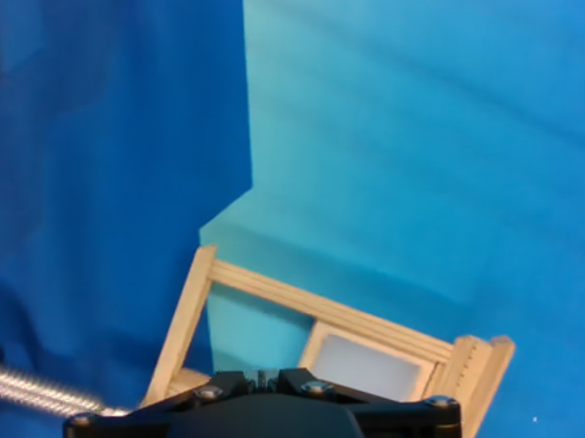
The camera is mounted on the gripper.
Find the distance between the point at (342,33) and the camera. No need to be exact.
Looks like 27 cm.
If you stretched a string from the point at (141,71) straight to the point at (555,25), how long would it be? No need to be exact.
Best guess: 18 cm.
How far is the point at (487,69) away from the point at (135,83)? No need to be exact.
Roughly 16 cm.
Compute the depth of the point at (135,83) in camera coordinates. No need to be exact.
Depth: 27 cm.
